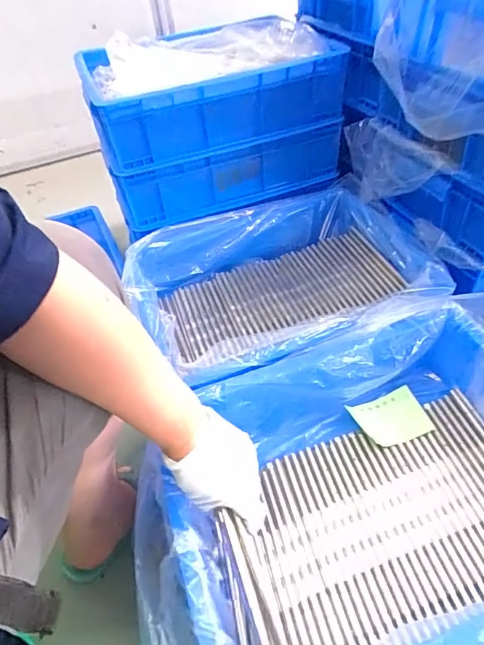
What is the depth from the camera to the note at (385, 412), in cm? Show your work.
Edge pixels: (346, 407), (434, 429)
Actual size parallel to the image plane ~ 11.6 cm
Size in the image = sqrt((434 - 346)**2 + (429 - 407)**2) = 91 px
Focal length ~ 430 px
Depth = focal length * actual size / size in the image = 430 * 11.6 / 91 = 54.8 cm
